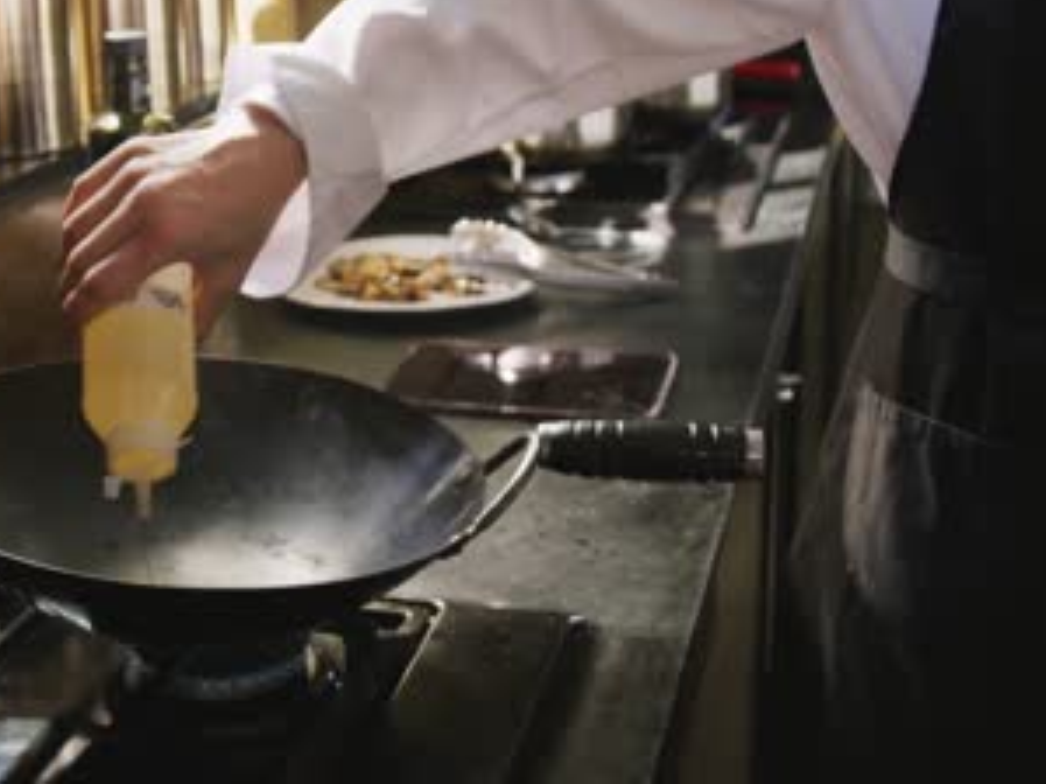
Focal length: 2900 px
**Check which of the white plate and the black wok located at (243, 491) is farther from the camera.
(A) the black wok
(B) the white plate**
(B)

**distance from camera to the metal utensil located at (547, 260)?
(A) 17 feet
(B) 8 feet
(C) 4 feet
(D) 2 feet**
(B)

**what is distance of the yellow squeeze bottle located at (141, 379) to the camera
(A) 10 feet
(B) 6 feet**
(B)

**Camera distance of the metal container located at (22, 68)?
(A) 13 feet
(B) 7 feet**
(B)

